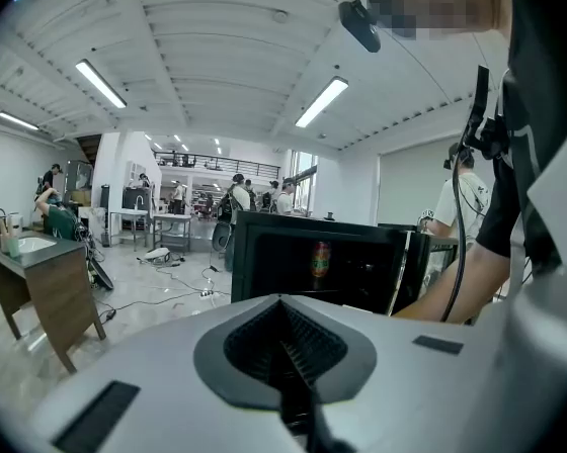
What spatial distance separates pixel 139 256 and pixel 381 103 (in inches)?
182.21

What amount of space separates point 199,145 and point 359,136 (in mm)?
4510

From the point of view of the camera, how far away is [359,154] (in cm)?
298.5

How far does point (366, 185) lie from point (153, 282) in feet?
12.965

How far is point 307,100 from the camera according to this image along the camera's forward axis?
1.890m

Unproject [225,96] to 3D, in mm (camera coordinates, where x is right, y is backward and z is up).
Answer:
(-898, -1857, 2058)

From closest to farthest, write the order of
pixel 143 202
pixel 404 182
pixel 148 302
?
pixel 148 302 < pixel 404 182 < pixel 143 202

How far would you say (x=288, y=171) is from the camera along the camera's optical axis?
4929 mm

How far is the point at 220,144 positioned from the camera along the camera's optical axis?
4301 mm

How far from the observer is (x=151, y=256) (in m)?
1.938

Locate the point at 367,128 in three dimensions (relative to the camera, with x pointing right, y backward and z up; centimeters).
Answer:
(158.5, -237.8, 181.7)

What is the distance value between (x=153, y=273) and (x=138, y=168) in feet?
11.427

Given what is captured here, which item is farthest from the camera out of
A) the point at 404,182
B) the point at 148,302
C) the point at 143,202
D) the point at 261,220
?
the point at 143,202

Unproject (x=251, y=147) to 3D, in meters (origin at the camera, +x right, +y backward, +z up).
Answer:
(-1.030, -4.584, 2.613)

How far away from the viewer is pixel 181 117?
2132 mm

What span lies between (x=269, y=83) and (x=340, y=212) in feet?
9.873

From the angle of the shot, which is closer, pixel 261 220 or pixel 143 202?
pixel 261 220

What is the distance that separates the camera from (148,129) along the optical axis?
7.137 feet

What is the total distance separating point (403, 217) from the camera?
2.294 m

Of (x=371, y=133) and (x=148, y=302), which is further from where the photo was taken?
(x=371, y=133)

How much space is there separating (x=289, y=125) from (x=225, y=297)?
10.274 feet

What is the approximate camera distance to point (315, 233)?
0.256 metres

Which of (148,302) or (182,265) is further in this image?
(182,265)
